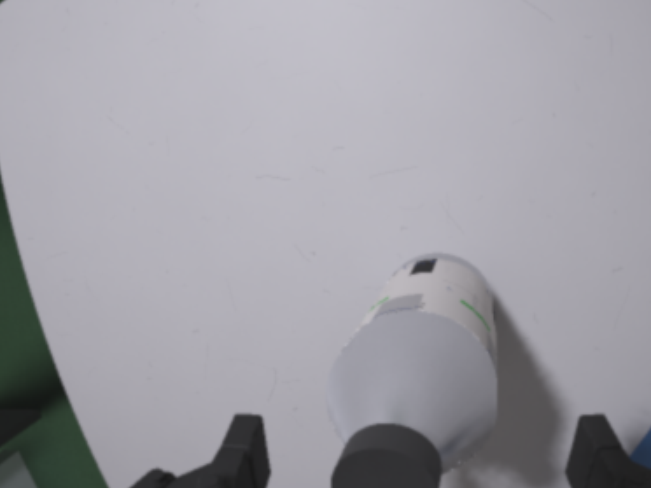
Q: Please say if the surface at 95,193 is on the left or right of the tool.
A: left
Q: From fingertips to the bottle, what's the distance in centimeters? Round it. Digits only.
A: 2
Q: With 30 centimetres more along my pointing direction, would I still be short of the surface at 95,193? Answer yes or no.
A: No
Q: In the wrist camera's image, what's the vertical gap between the surface at 95,193 and the gripper's pointing direction in centimeters? Round it. Digits only. Use signs: + is down.
A: -5
